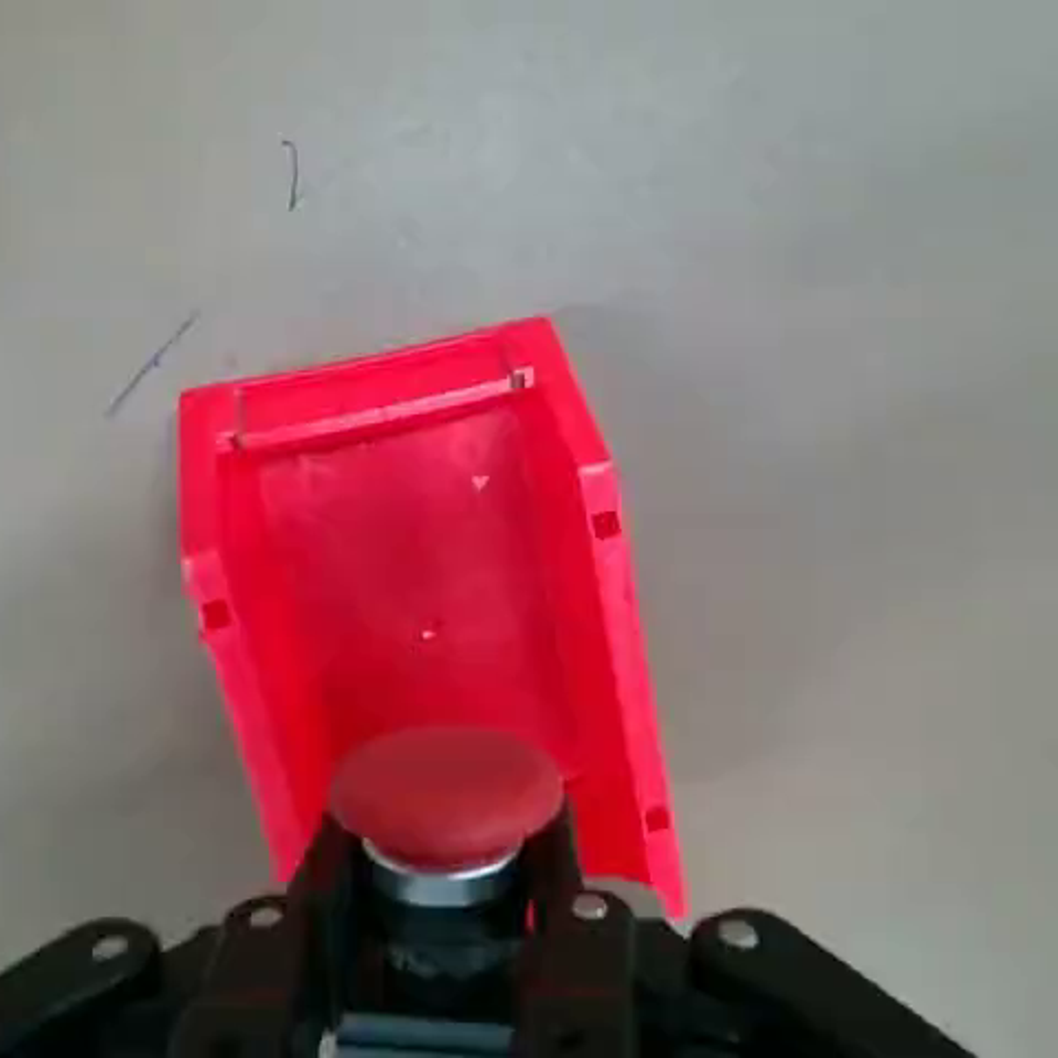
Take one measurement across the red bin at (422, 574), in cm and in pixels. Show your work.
Physical span: about 10.7 cm
Edges: (221, 678), (636, 611)
Span in pixels = sqrt((636 - 221)^2 + (678 - 611)^2) = 420 px
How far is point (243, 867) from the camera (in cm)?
30.1
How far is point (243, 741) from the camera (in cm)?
22.1
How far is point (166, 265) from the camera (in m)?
0.26
